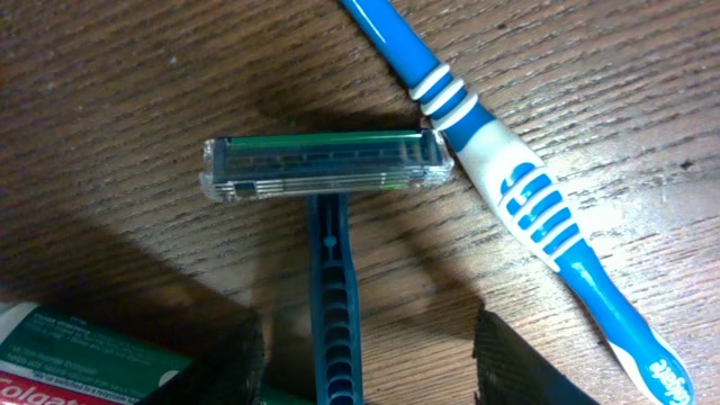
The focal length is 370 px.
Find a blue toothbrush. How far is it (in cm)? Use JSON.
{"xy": [511, 178], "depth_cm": 6.8}
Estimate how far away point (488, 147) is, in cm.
6.7
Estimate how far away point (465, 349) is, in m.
0.102
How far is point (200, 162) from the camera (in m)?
0.076
